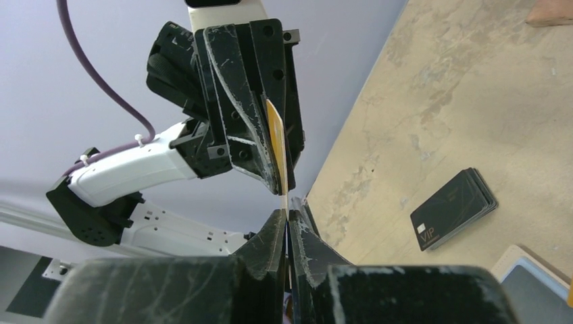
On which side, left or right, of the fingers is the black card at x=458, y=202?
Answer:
right
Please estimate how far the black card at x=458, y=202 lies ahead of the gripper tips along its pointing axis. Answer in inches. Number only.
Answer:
3.9
